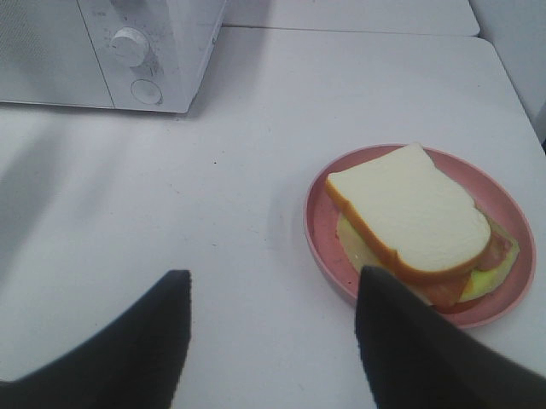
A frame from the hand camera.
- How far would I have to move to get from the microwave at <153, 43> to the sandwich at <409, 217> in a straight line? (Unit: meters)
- The distance is about 0.316 meters.
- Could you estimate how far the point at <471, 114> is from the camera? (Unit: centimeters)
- Approximately 55.2 centimeters.
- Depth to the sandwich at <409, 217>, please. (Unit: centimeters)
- Roughly 36.4 centimeters from the viewpoint.
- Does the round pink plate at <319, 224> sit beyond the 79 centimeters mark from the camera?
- No
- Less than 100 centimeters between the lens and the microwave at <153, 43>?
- Yes
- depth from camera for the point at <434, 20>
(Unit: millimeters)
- It's 716 millimeters away.
